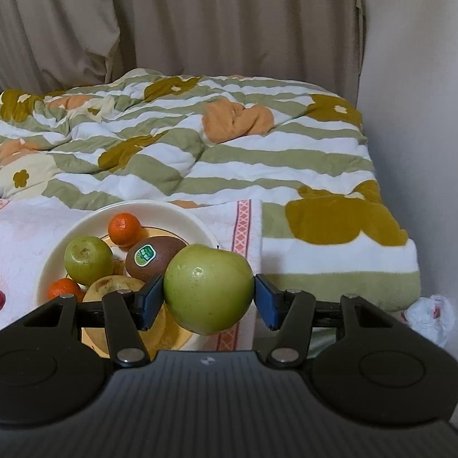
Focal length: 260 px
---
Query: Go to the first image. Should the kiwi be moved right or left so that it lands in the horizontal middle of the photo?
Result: Right.
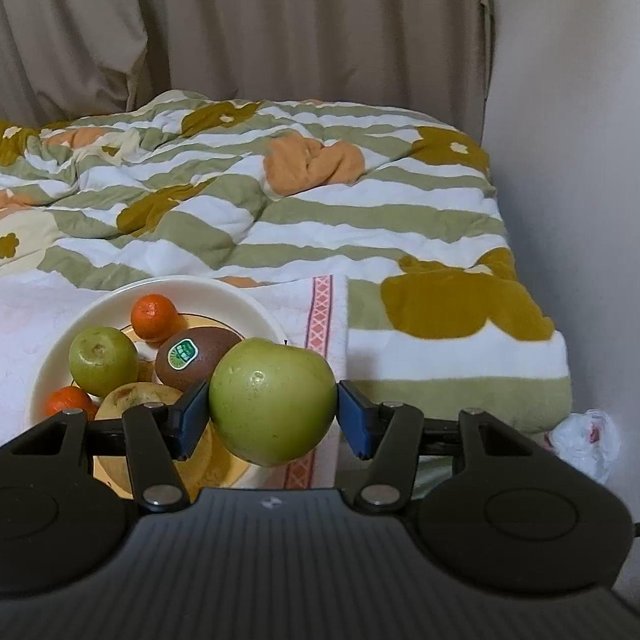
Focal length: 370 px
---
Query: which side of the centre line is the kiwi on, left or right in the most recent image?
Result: Left.
